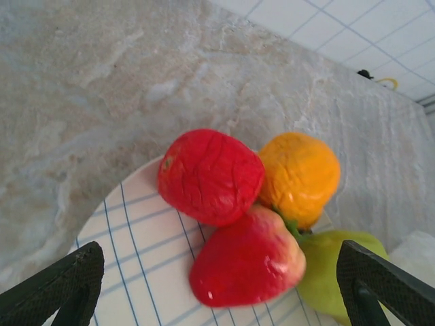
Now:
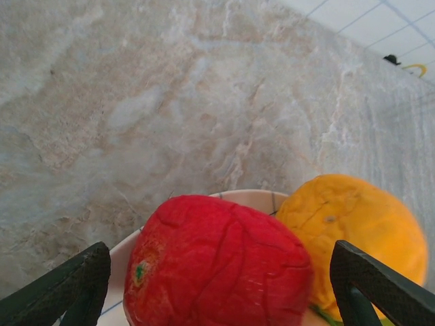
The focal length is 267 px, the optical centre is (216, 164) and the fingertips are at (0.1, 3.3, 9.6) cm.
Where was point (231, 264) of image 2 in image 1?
[215, 152]
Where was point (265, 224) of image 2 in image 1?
[234, 140]
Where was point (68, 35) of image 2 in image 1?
[124, 45]
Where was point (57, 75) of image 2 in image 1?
[117, 67]
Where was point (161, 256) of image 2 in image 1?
[179, 150]
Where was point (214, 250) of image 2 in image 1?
[206, 145]
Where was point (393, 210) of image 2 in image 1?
[316, 145]
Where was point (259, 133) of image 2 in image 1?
[244, 115]
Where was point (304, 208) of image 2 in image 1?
[268, 151]
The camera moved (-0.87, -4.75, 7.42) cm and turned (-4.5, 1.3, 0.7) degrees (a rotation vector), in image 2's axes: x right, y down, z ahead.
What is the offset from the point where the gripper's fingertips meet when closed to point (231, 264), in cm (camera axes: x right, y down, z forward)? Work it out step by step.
Same point in image 1: (215, 152)
Lens distortion: small
Without the rotation = (215, 152) rotated by (4.5, -1.3, -0.7) degrees = (209, 131)
Shift in y = 131 − 264 = -133 px
Pixels from centre = 131 − 164 = -33 px
Depth = (focal length × move down − pixels from centre × move ahead) ÷ shift = (267 × (-4.75) − (-33) × 7.42) ÷ (-133) = (-1268.25 − (-244.86)) ÷ (-133) = -1023.39 ÷ (-133) = 7.7 cm
Right of the camera = (x − centre x) × depth ÷ focal length = (231 − 216) × 7.7 ÷ 267 = 0.4 cm
Down from the camera = (y − centre y) × depth ÷ focal length = (264 − 164) × 7.7 ÷ 267 = 2.9 cm
From the fingertips = (right, down, depth) − fingertips = (0.4, 2.9, 7.7) − (0.1, 3.3, 9.6) = (0.3, -0.4, -1.9) cm
Between the fingers? maybe
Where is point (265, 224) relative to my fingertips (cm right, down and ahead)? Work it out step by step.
Same point in image 1: (234, 140)
Lens distortion: small
Without the rotation = (234, 140) rotated by (4.5, -1.3, -0.7) degrees = (228, 119)
Shift in y = 119 − 224 = -105 px
Pixels from centre = 119 − 164 = -45 px
Depth = (focal length × move down − pixels from centre × move ahead) ÷ shift = (267 × (-4.75) − (-45) × 7.42) ÷ (-105) = (-1268.25 − (-333.9)) ÷ (-105) = -934.35 ÷ (-105) = 8.9 cm
Right of the camera = (x − centre x) × depth ÷ focal length = (265 − 216) × 8.9 ÷ 267 = 1.6 cm
Down from the camera = (y − centre y) × depth ÷ focal length = (224 − 164) × 8.9 ÷ 267 = 2.0 cm
From the fingertips = (right, down, depth) − fingertips = (1.6, 2.0, 8.9) − (0.1, 3.3, 9.6) = (1.5, -1.3, -0.7) cm
Between the fingers? maybe
